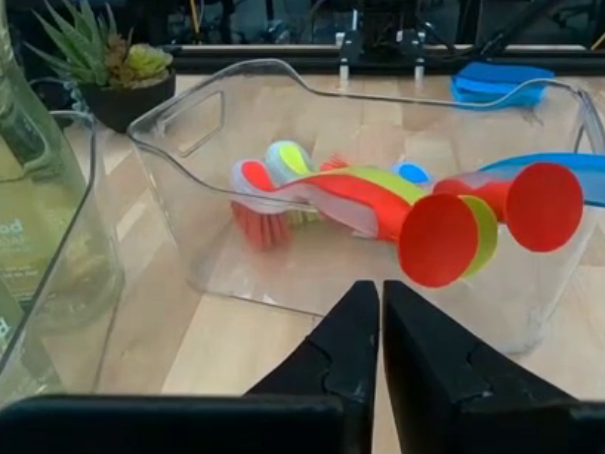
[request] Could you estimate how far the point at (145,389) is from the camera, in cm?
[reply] 25.1 centimetres
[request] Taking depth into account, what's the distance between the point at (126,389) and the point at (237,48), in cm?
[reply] 62.3 centimetres
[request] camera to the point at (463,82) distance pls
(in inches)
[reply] 22.6 inches
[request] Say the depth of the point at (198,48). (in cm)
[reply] 75.7 centimetres
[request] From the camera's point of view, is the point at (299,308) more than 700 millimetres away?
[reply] no
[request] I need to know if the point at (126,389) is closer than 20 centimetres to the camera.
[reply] no
